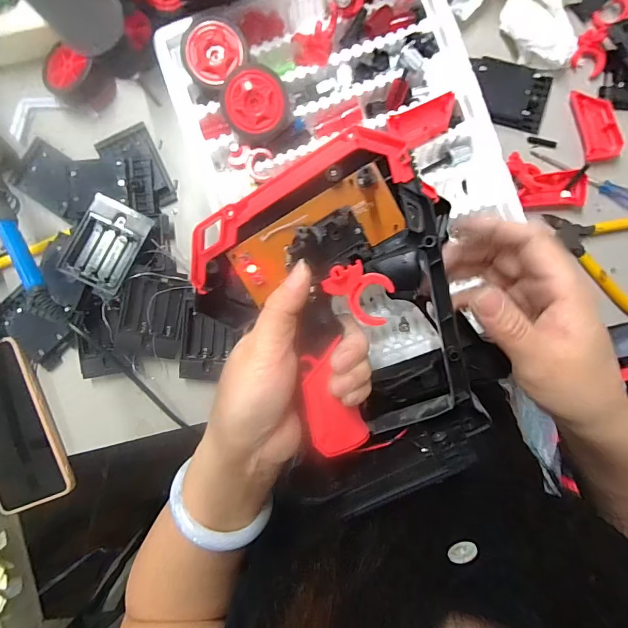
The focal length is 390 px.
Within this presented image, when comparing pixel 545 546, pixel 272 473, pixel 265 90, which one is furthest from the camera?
pixel 265 90

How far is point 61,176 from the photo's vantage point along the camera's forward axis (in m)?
0.374

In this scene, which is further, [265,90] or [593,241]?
[593,241]

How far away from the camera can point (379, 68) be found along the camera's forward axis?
359 millimetres

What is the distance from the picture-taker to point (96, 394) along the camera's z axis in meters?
0.397

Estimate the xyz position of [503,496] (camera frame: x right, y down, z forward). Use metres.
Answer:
(0.141, 0.136, 0.294)

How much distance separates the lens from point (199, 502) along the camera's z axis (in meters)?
0.249

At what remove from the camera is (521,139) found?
37.9 centimetres

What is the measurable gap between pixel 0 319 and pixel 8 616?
0.968 ft

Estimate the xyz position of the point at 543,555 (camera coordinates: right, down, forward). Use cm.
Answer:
(15.9, 16.8, 27.4)

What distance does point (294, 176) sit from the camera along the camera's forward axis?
0.216 metres

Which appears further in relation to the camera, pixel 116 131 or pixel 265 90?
pixel 116 131

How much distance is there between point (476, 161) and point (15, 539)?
0.592m

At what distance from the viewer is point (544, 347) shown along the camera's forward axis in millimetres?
202

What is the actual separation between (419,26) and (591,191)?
222mm

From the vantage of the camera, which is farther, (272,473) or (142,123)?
(142,123)

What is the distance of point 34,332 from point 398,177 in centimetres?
37.2

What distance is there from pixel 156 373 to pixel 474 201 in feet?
1.133

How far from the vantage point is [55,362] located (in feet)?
1.290

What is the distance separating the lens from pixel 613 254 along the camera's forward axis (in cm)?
37.8

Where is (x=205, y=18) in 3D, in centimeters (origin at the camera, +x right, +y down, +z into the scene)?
(-9.3, -25.4, 33.9)

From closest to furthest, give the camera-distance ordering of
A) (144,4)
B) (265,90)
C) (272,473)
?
(272,473) → (265,90) → (144,4)

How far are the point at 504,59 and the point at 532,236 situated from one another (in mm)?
267
